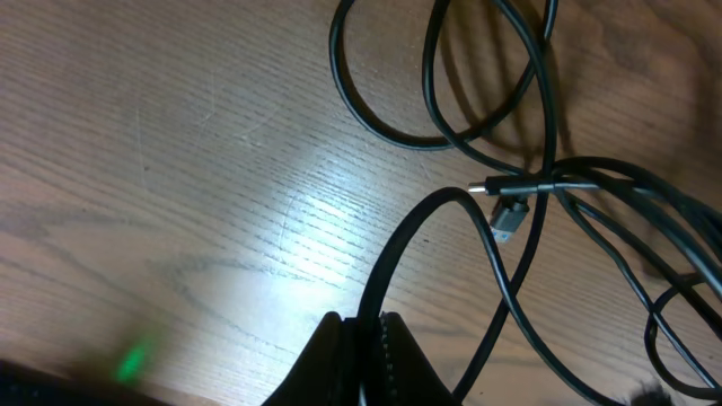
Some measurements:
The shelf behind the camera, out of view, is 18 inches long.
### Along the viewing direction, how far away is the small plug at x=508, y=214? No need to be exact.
19cm.

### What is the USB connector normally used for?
It is normally used to plug a cable into a device for power or data.

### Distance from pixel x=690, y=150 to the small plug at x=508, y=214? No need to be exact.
9cm.

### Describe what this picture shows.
Black cables lie in loose loops on a brown wood-grain surface, with a dark gripper at the bottom edge and a green glow at the lower left.

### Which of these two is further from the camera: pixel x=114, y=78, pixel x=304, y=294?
Pixel x=304, y=294.

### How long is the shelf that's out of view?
18 inches long.

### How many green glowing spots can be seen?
There is one green glowing spot.

